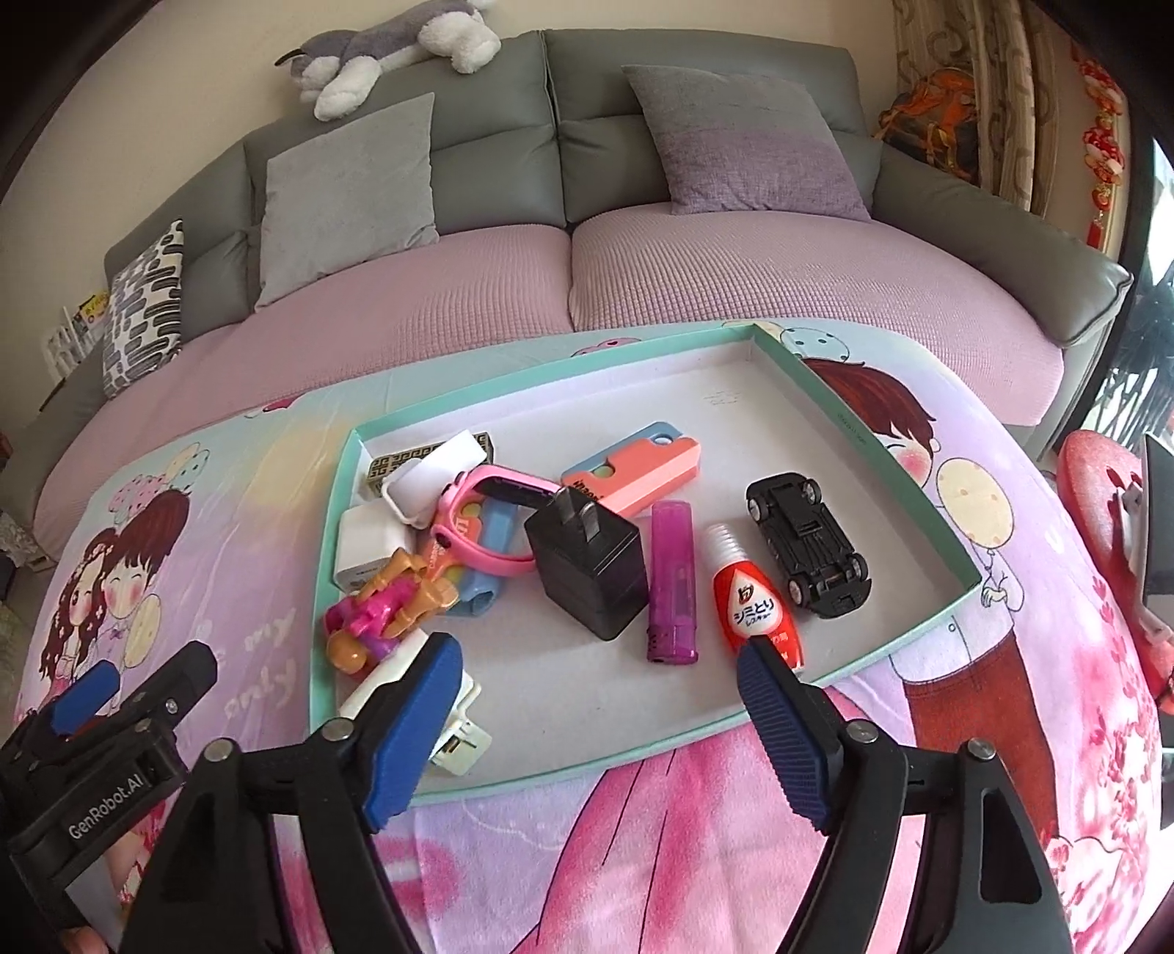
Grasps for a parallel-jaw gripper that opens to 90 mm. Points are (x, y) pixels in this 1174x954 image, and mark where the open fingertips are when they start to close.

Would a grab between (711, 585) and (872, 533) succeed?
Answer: No

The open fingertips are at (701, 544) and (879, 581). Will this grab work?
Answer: No

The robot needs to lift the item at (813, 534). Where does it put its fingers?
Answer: [[740, 496], [863, 628]]

